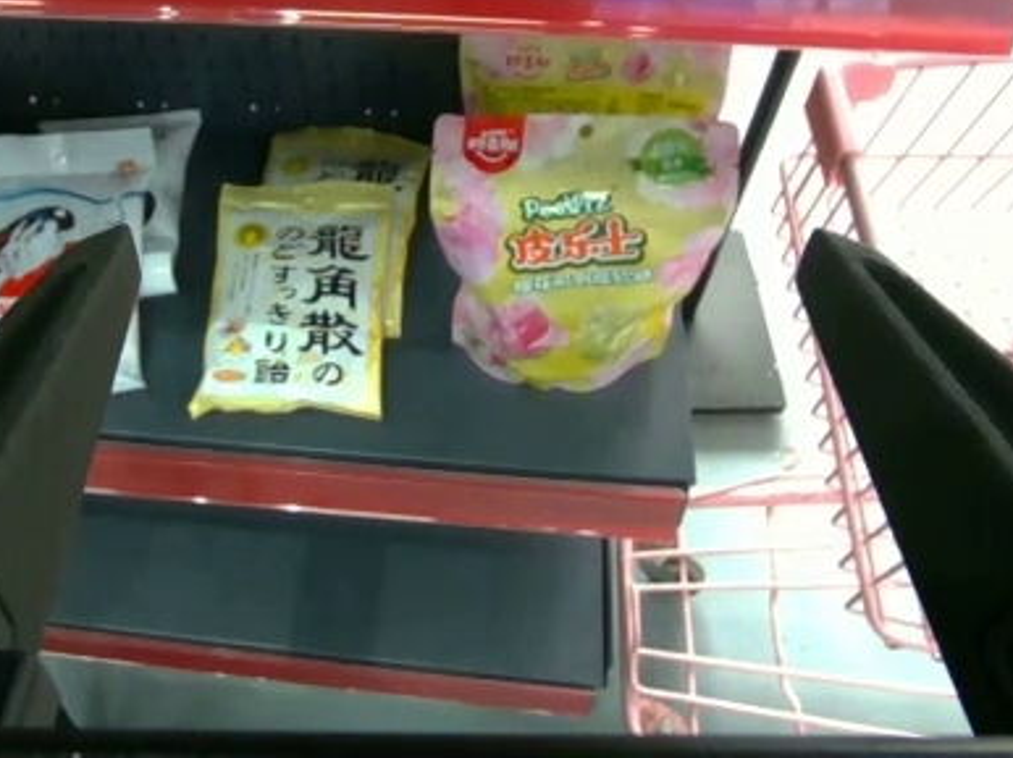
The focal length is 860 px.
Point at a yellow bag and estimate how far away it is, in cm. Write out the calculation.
Location: (292, 342)
Edges: (213, 295), (380, 306)
Size in the image = √((380 - 213)² + (306 - 295)²) = 167 px
Real size ≈ 12.2 cm
Distance from the camera = focal length · real size / size in the image = 860 · 12.2 / 167 = 62.8 cm
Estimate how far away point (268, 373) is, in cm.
59.6
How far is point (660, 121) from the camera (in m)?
0.490
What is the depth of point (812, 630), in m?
0.934
